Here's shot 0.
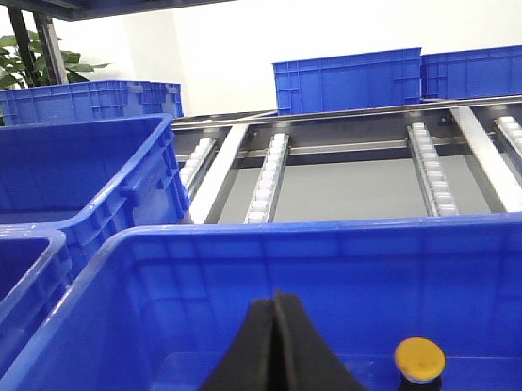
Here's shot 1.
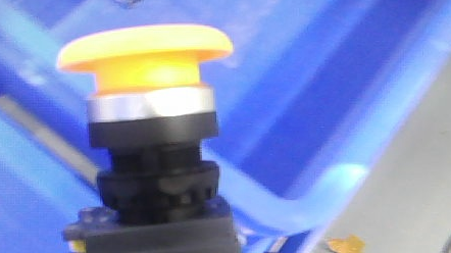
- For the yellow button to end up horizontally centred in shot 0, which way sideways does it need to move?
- Left
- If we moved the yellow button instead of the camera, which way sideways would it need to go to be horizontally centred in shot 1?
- Right
